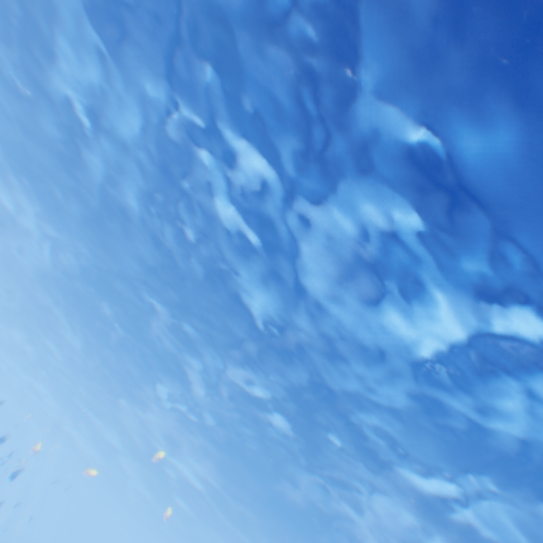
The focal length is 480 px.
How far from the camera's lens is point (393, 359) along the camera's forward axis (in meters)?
13.3

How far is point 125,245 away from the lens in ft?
66.1

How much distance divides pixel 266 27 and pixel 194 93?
10.6ft

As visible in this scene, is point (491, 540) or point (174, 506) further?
point (174, 506)

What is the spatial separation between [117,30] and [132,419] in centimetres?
2702

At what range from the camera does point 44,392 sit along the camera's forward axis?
47887mm

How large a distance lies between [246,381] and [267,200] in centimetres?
958

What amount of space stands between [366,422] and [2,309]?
3277 cm

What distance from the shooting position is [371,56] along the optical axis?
8714 millimetres

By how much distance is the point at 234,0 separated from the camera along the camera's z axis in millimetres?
10115

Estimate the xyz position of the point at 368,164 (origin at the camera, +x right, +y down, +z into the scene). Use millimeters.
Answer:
(2139, -2347, 10146)

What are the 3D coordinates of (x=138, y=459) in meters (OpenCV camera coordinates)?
(-9.78, 14.38, 40.03)

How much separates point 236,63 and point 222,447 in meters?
20.8

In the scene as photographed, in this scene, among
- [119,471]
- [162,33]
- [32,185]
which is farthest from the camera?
[119,471]

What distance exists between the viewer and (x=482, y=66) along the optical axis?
7.46 metres

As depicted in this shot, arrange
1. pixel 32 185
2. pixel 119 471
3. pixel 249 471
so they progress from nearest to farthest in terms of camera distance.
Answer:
pixel 32 185 → pixel 249 471 → pixel 119 471

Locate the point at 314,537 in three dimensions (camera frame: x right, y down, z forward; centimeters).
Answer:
(240, 1369, 2548)

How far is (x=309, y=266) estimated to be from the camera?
44.0ft

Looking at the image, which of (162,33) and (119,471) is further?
(119,471)

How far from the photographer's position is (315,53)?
9.49 m

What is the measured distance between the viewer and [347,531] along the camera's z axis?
22.3m

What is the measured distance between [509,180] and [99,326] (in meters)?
24.0

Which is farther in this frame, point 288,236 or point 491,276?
point 288,236
